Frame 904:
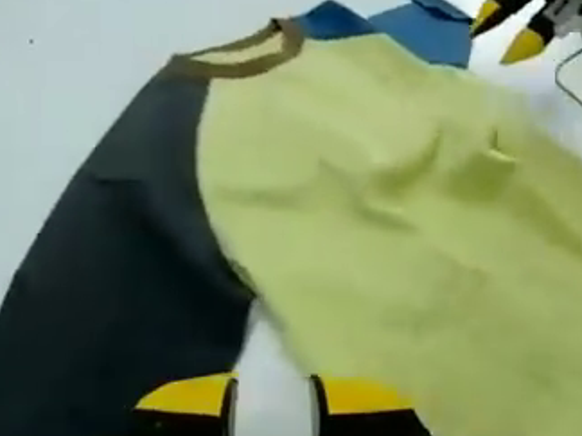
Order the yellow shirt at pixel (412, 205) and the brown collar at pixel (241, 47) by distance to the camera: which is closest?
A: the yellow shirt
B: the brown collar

A

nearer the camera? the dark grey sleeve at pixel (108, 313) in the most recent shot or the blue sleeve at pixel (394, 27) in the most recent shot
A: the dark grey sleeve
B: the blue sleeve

A

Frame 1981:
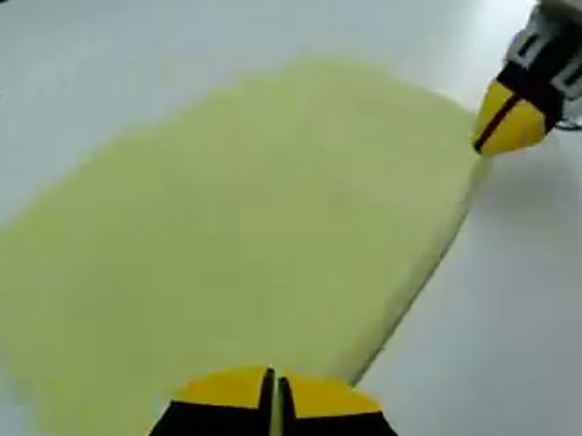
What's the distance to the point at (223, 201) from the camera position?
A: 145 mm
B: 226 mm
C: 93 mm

B

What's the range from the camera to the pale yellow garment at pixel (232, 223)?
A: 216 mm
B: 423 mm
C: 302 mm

A

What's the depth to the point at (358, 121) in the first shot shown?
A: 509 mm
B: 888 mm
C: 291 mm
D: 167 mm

C

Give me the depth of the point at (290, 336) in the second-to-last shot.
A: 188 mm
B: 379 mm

A

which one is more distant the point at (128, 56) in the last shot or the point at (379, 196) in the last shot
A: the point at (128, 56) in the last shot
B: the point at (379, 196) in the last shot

A

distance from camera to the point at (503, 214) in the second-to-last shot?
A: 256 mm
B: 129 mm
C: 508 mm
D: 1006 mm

A

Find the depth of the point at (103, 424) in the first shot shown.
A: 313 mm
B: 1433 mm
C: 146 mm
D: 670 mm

C

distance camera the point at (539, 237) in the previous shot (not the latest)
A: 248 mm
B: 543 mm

A

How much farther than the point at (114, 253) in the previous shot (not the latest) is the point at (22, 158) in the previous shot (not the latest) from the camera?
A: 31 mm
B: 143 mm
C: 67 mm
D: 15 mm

A

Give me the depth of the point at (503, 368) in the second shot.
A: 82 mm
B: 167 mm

B

